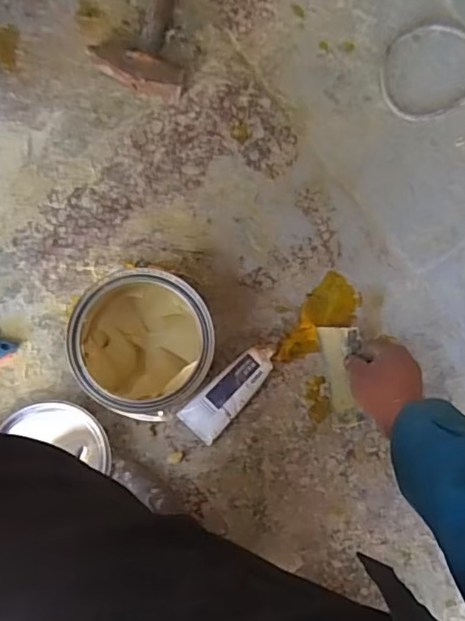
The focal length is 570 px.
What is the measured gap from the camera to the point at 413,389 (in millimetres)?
614

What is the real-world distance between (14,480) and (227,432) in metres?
0.471

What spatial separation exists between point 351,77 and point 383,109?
6.1 cm

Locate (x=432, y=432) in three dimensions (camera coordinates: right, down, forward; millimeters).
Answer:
(180, 111, 496)

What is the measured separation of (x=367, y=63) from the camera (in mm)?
822

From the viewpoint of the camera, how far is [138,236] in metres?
0.765

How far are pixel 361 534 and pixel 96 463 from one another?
356 mm

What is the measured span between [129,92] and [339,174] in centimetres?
29.9

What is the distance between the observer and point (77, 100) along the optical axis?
30.99 inches

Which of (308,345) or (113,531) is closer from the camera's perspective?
(113,531)

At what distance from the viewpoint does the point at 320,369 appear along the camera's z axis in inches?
29.69

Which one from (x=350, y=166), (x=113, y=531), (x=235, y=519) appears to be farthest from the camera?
(x=350, y=166)

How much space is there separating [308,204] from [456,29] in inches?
13.26

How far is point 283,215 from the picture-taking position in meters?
0.785

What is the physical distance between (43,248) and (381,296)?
17.66 inches

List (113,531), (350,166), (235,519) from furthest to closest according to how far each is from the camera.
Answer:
(350,166)
(235,519)
(113,531)

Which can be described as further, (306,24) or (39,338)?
(306,24)

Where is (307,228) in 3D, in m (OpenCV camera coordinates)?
(0.103, -0.106, 0.782)

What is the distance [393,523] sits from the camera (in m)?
0.724

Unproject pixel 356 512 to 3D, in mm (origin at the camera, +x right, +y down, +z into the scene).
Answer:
(165, 270, 727)

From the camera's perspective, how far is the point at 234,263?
2.514 ft

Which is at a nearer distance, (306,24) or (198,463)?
(198,463)

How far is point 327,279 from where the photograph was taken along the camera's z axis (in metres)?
0.774
